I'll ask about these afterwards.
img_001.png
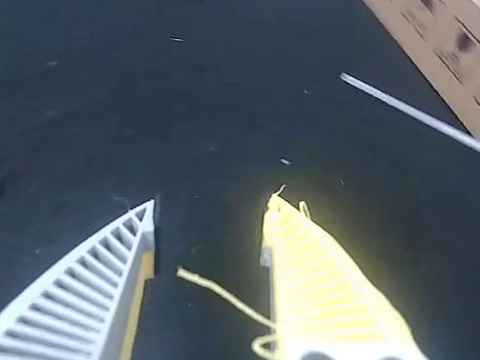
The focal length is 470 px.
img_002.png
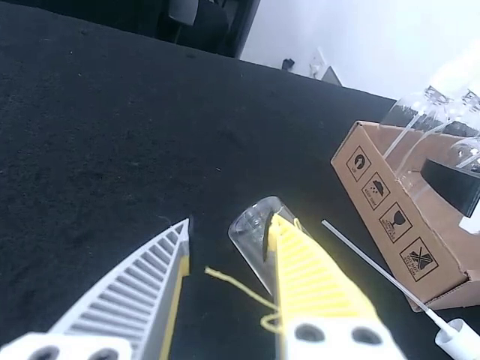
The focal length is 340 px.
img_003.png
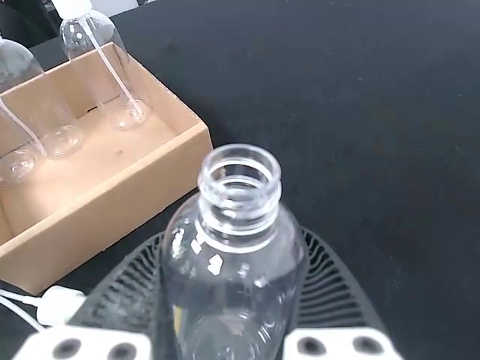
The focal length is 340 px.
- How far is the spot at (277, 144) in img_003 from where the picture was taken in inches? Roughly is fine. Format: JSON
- {"answer_in": 10}
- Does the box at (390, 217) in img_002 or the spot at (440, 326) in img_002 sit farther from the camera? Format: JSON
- {"answer": "box at (390, 217) in img_002"}
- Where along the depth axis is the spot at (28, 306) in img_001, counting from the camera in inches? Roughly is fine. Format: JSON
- {"answer_in": 4}
